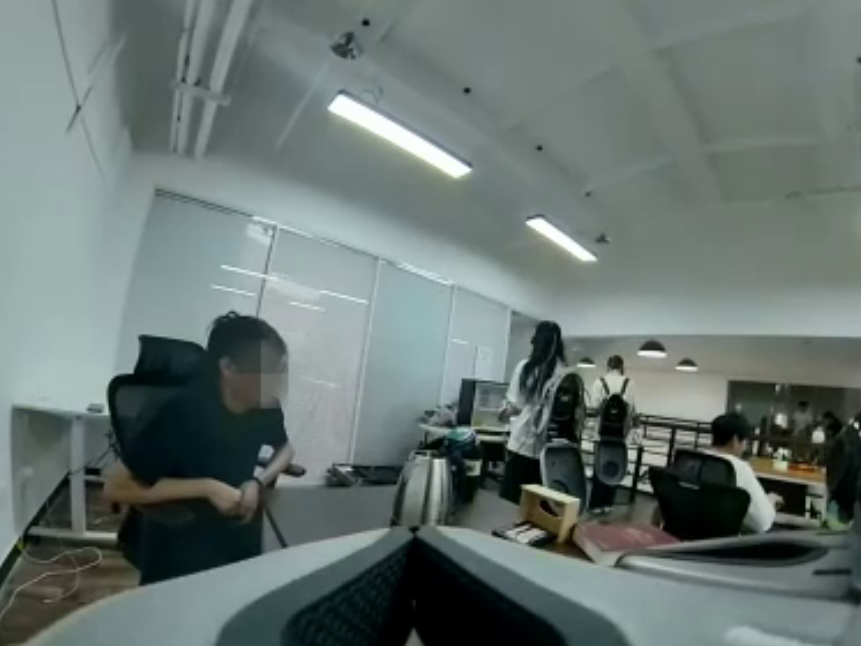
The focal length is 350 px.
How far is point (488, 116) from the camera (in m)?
3.01
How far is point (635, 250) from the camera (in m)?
4.38
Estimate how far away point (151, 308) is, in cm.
234.3
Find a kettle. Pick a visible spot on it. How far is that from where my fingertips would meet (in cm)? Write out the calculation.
Where the fingertips would meet: at (442, 519), depth: about 11.0 cm
Kettle: at (421, 497), depth: about 82.1 cm
Ahead = object depth - fingertip depth = 82.1 - 11.0 = 71.1 cm
Right of the fingertips: about -0.2 cm
Down from the fingertips: about 28.7 cm
Total distance = sqrt(ahead^2 + right^2 + down^2) = sqrt(71.1^2 + (-0.2)^2 + 28.7^2) = 76.7 cm
